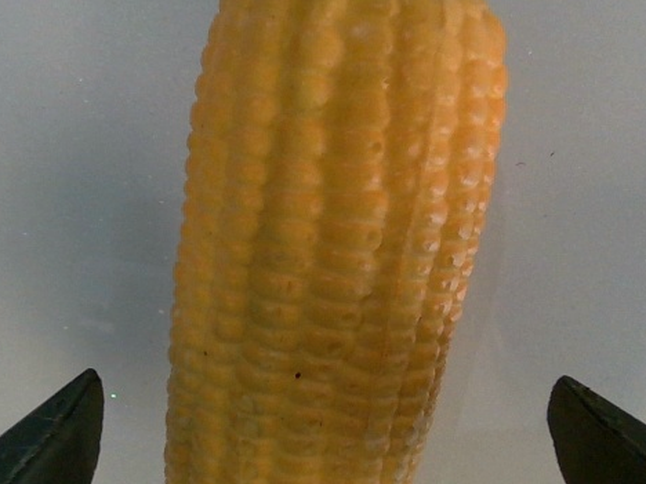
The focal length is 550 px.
the surface at (260, 82) camera distance: 7.7 cm
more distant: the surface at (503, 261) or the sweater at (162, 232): no sweater in this image
corn pixel: (322, 293)
line length the surface at (254, 339) to the surface at (164, 182): 6.4 cm
